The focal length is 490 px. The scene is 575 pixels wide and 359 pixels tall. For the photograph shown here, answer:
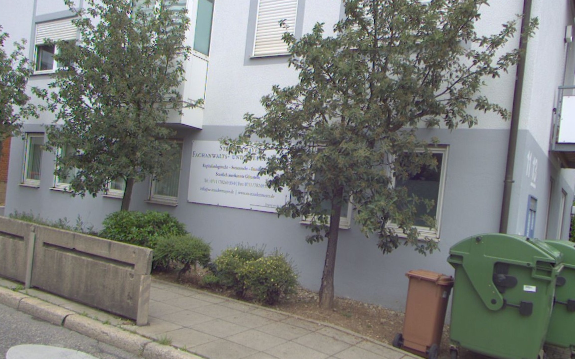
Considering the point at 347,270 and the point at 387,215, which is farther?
the point at 347,270

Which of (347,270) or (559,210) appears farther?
(559,210)

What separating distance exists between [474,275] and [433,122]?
2931mm

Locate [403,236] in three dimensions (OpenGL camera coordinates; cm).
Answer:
(178, -84, -738)

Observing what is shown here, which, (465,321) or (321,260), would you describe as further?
(321,260)

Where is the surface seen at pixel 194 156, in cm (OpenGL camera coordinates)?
(-186, 43, -1005)

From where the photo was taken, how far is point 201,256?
7291 mm

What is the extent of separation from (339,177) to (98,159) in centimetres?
497

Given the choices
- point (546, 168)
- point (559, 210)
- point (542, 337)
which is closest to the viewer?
point (542, 337)

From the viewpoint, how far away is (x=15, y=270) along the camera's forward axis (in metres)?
6.57

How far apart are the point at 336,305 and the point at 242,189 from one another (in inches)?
119

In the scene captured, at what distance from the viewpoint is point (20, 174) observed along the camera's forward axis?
13.7m

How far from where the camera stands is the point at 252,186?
9157 millimetres

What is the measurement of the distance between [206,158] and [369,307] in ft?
14.5

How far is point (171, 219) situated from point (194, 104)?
8.08 ft

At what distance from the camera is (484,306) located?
4815mm

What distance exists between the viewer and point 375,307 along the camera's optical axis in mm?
7404

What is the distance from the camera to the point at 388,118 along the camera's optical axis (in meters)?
6.76

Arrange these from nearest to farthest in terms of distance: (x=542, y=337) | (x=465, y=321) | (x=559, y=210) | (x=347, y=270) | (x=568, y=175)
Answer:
(x=542, y=337), (x=465, y=321), (x=347, y=270), (x=559, y=210), (x=568, y=175)

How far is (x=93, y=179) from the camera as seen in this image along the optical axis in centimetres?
1007

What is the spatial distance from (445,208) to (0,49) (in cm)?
1099

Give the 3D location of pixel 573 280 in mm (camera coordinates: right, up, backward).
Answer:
(3361, -1141, -5518)

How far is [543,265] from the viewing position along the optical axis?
14.9 feet
